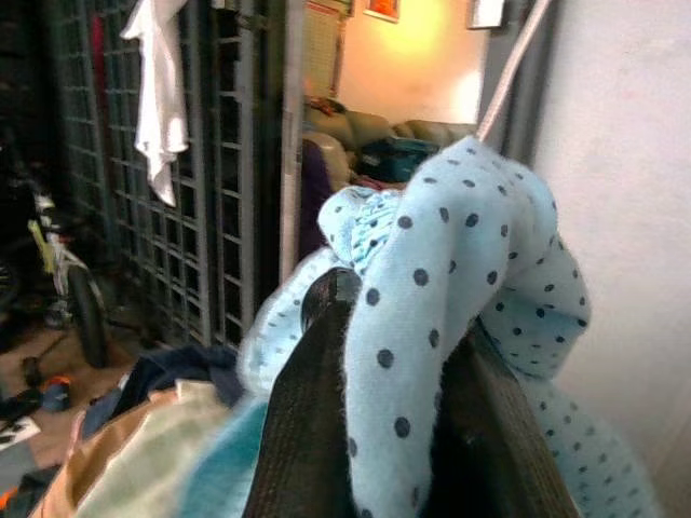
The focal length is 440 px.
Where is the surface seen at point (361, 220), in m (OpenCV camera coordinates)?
(0.003, -0.006, 0.089)

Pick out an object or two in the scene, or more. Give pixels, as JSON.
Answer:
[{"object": "light blue dotted garment", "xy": [454, 282]}]

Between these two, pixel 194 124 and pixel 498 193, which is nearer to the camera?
pixel 498 193

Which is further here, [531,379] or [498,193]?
[531,379]

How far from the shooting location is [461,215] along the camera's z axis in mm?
62

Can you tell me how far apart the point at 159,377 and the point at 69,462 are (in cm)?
11.0

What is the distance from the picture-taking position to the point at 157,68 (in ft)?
3.768

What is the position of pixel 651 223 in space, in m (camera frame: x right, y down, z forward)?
(0.404, -0.037, 0.579)

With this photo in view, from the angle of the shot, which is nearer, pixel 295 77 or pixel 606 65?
pixel 606 65

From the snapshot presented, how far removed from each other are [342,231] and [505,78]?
1.537 feet

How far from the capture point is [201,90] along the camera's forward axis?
3.767ft

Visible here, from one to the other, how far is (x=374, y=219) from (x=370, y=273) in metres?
0.025

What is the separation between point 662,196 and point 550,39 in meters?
0.266

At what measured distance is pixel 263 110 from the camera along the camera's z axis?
3.640 feet

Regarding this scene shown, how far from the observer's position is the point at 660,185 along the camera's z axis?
0.566 metres

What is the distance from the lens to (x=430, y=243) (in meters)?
0.058

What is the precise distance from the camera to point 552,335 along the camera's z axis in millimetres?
91

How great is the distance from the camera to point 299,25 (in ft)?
3.552
